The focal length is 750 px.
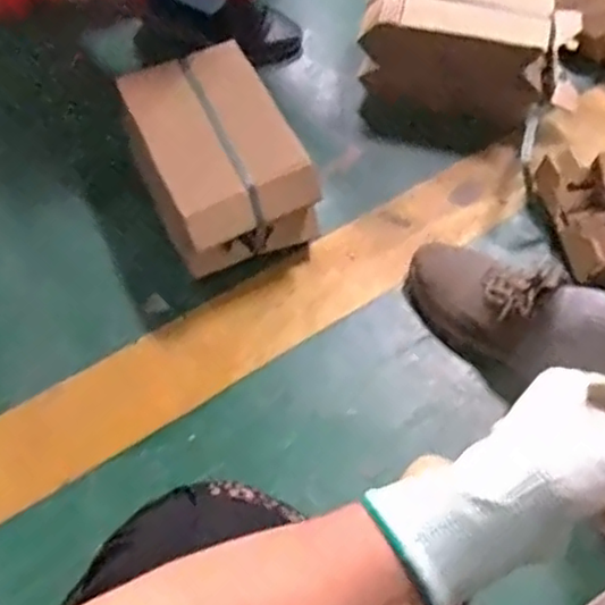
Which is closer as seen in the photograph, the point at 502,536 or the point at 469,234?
the point at 502,536

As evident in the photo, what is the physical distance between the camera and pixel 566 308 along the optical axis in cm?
76.9

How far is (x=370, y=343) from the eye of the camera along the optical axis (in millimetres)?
876

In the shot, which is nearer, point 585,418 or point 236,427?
point 585,418

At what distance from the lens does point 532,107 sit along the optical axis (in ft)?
3.256

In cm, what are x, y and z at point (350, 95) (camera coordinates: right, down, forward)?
(7.0, -30.4, 107.9)

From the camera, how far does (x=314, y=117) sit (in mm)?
1084

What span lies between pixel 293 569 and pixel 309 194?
22.08 inches

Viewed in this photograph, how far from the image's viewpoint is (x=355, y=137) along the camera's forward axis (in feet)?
3.574

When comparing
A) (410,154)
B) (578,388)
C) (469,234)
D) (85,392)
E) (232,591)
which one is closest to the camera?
(232,591)

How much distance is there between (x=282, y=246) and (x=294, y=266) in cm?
3.0

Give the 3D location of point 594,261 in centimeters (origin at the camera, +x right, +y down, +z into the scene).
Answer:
(33.3, -4.9, 87.7)

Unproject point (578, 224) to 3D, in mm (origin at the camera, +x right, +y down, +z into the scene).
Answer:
(329, -95, 909)

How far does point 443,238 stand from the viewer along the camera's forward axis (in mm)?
950

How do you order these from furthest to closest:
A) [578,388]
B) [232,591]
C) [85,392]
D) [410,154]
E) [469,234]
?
[410,154] > [469,234] > [85,392] > [578,388] > [232,591]

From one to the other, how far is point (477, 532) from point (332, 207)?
0.685 m

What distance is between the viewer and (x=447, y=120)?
1044mm

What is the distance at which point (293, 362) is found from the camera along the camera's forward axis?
85.7cm

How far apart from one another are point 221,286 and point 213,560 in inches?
22.45

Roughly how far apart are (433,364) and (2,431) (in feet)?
1.535

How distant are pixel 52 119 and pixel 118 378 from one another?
0.462 meters

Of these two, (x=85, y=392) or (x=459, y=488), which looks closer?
(x=459, y=488)

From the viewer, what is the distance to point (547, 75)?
1006 millimetres
